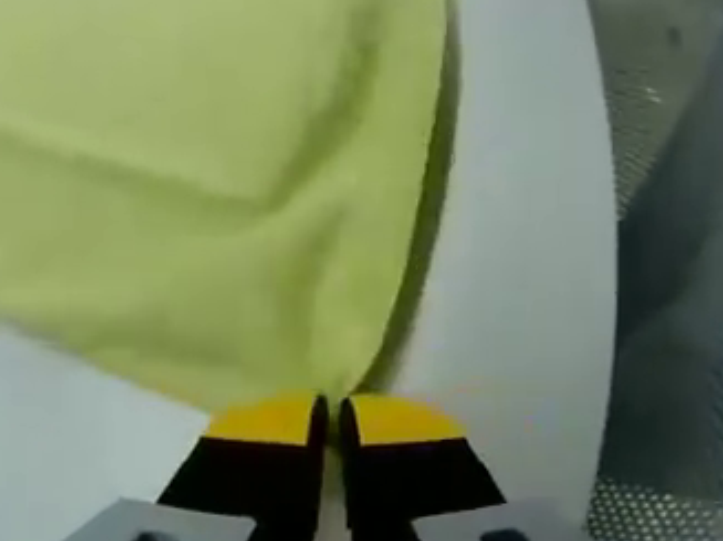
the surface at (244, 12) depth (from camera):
187 mm.
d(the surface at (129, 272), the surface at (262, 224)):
47 mm.
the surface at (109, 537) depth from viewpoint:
52 mm.
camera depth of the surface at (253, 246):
145 mm.
